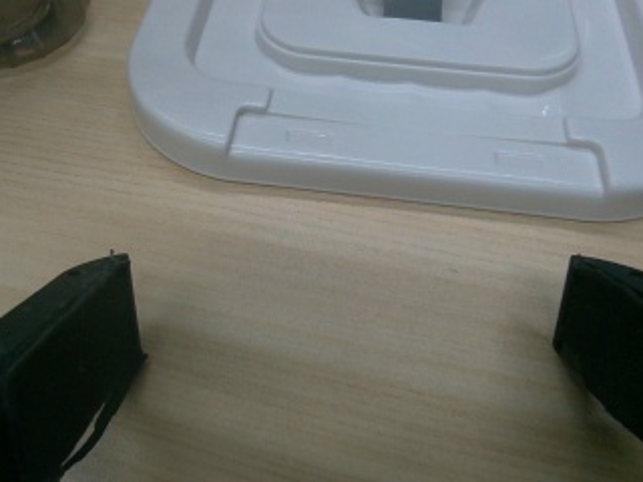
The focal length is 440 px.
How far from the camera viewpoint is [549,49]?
0.414 feet

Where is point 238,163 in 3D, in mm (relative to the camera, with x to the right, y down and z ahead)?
(-21, -19, 109)

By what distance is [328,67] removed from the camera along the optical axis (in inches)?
4.95

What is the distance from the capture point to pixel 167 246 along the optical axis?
106 millimetres

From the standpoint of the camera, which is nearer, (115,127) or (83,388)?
(83,388)

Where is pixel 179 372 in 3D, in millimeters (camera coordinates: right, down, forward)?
(-30, 28, 91)

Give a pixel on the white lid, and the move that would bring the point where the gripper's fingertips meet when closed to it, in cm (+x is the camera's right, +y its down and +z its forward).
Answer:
(429, 111), offset (2.5, -4.2, 0.9)

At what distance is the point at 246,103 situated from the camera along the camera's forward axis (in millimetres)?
113

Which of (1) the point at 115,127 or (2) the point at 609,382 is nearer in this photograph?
(2) the point at 609,382

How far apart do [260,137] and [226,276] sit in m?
0.036

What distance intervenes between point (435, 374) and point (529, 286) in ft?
0.105

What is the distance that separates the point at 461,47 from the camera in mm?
126

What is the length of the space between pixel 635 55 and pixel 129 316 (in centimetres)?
15.2

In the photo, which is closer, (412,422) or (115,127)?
(412,422)

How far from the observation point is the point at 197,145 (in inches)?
4.27

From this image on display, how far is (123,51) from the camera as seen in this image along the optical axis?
14.1cm

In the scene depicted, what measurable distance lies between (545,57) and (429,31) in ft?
0.110

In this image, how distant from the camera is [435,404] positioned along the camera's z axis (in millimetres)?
90
